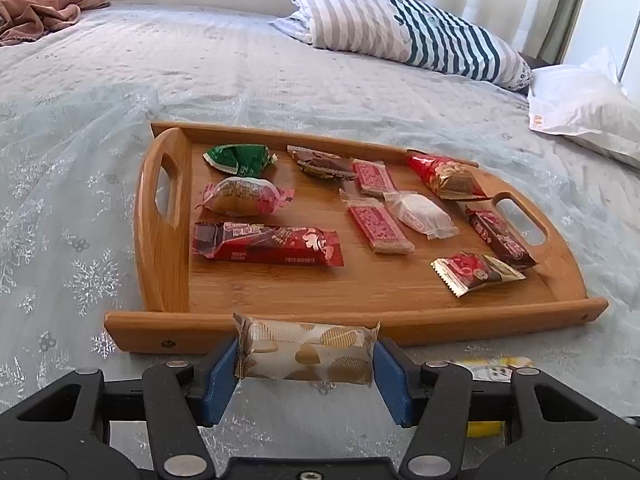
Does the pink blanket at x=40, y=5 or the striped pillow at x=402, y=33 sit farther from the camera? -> The striped pillow
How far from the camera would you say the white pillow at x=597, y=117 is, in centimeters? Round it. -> About 85cm
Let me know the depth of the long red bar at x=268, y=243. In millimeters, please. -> About 261mm
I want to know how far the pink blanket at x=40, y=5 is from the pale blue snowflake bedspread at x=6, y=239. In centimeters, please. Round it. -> About 95cm
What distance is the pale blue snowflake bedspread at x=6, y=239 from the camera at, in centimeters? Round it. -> About 22cm
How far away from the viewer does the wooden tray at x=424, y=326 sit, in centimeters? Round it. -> About 23cm
